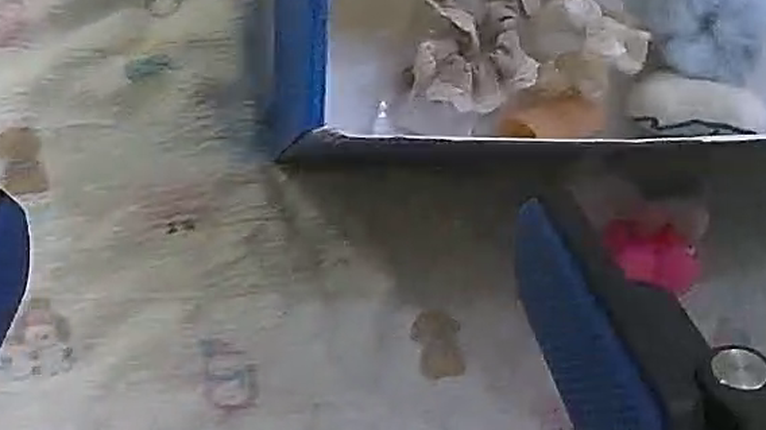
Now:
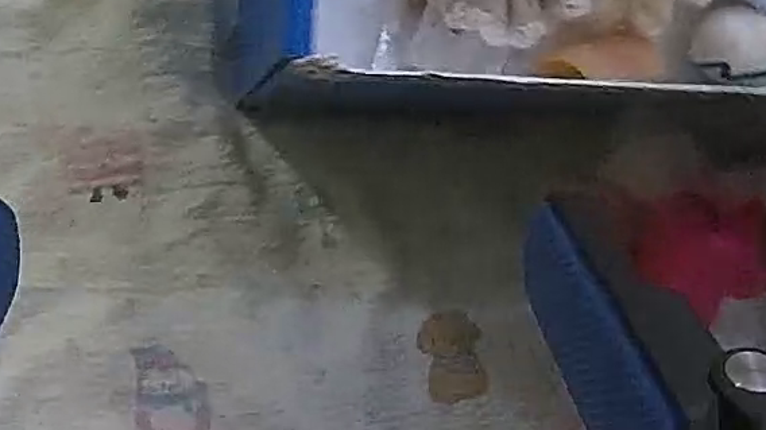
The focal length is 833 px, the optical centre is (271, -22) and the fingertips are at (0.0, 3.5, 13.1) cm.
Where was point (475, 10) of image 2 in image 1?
[448, 85]
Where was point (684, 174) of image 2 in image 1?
[622, 205]
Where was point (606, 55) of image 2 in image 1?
[554, 115]
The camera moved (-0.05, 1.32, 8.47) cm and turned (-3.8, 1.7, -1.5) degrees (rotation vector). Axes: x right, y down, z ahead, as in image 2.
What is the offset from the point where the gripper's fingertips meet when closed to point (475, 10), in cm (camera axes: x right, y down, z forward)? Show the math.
Match in image 1: (448, 85)
Lens distortion: small
With the camera's turn undone = (448, 85) rotated by (3.8, -1.7, 1.5) degrees = (419, 33)
Disparity in x = 419 - 475 = -56 px
Pixels from centre = 419 - 271 = 148 px
Depth = (focal length × move right - pixels from centre × move ahead) / disparity = (833 × (-0.05) - 148 × 8.47) / (-56) = (-41.65 - 1253.56) / (-56) = -1295.21 / (-56) = 23.1 cm
Right of the camera ≈ 5.8 cm
Down from the camera ≈ 0.9 cm
From the fingertips = (right, down, depth) - fingertips = (5.8, 0.9, 23.1) - (0.0, 3.5, 13.1) = (5.8, -2.6, 10.0) cm
Between the fingers? no
